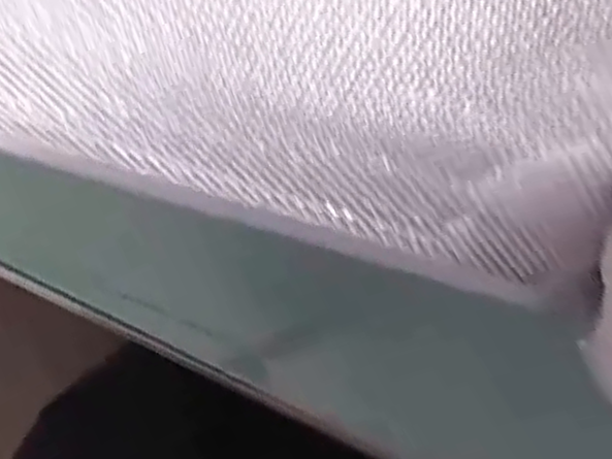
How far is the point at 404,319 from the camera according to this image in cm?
85.0

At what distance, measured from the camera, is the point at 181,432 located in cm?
62.3

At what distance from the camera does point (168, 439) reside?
2.040 feet

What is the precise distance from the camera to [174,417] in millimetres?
626

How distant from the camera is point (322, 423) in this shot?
560 millimetres
